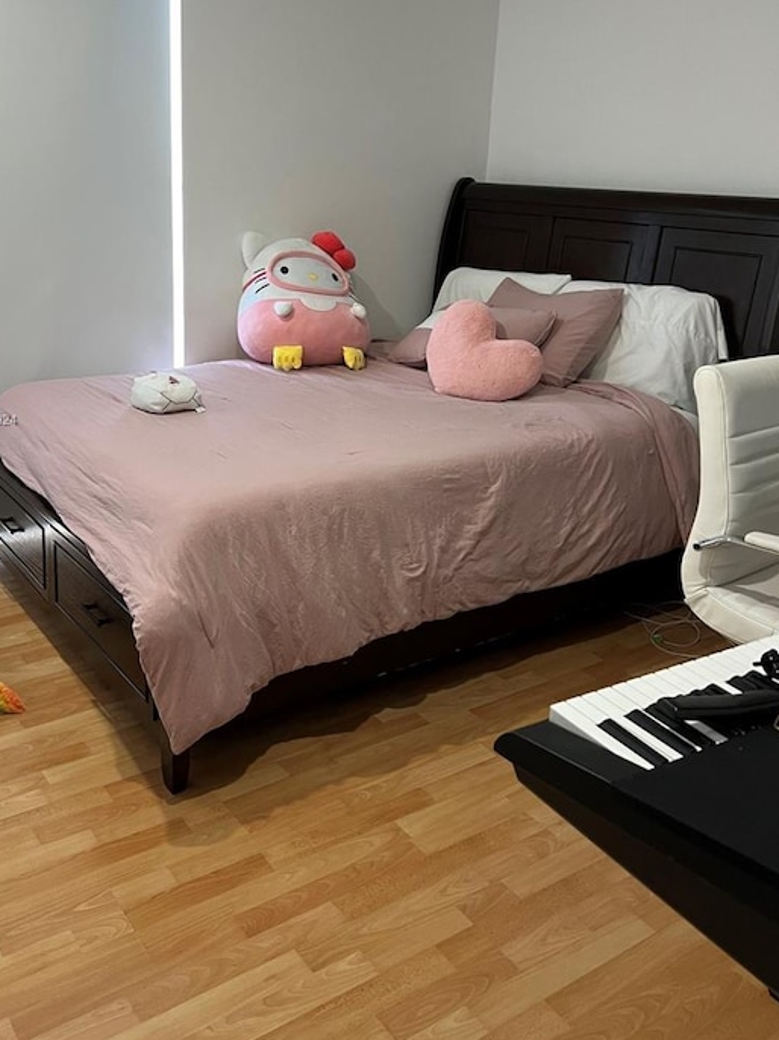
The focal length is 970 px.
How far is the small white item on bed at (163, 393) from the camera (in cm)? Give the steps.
Endpoints: (130, 393), (201, 393)
Real size ~ 21.0 cm
Size in the image = 201 - 130 = 71 px
Distance from the camera = focal length * real size / size in the image = 970 * 21.0 / 71 = 286.9 cm
